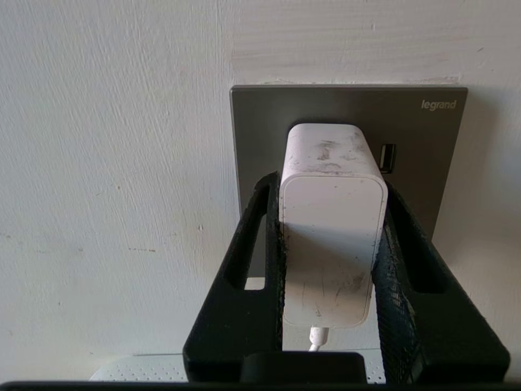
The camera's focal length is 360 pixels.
Teleop here, how wide is the white adapter @ (331, 228) so I can set the jaws, in centimeters? Just the number.
Answer: 2.8
Looking at this picture, how long is the white adapter @ (331, 228), in centimeters? Just the number.
Answer: 7.1
Which of the white adapter @ (331, 228) or the dark grey wall socket @ (434, 130) is the shorter distance from the camera?
Answer: white adapter
